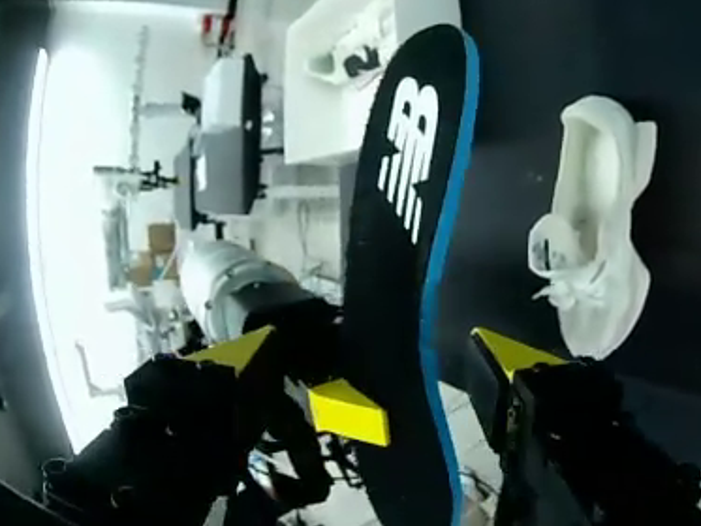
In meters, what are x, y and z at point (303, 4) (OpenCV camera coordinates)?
(-0.414, -2.043, 2.693)

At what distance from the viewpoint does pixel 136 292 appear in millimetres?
1370

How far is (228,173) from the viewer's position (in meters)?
1.780

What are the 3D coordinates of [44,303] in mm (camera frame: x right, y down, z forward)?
(-3659, 677, 3741)

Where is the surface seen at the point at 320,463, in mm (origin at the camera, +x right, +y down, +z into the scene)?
(-205, 1287, 2312)

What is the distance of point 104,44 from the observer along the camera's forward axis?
3.628m

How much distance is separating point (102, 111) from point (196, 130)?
2.615m

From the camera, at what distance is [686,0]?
238mm

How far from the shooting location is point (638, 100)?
0.329 metres

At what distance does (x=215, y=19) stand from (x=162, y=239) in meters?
2.864

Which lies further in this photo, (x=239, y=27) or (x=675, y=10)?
(x=239, y=27)

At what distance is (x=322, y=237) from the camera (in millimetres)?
2732

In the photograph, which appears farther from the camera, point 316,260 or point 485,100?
point 316,260

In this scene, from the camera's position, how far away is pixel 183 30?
13.343 ft

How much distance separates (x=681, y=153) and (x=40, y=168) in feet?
17.297

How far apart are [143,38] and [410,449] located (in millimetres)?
4571

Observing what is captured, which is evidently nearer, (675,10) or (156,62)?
(675,10)

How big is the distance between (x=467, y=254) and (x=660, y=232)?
11.88 inches

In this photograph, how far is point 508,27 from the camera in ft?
1.494

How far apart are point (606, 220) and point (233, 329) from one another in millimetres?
319

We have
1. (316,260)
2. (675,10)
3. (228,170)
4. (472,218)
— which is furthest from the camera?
(316,260)

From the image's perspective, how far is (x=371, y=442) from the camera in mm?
171

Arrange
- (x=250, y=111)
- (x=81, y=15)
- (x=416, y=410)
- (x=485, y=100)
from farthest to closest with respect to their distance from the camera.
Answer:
(x=81, y=15), (x=250, y=111), (x=485, y=100), (x=416, y=410)
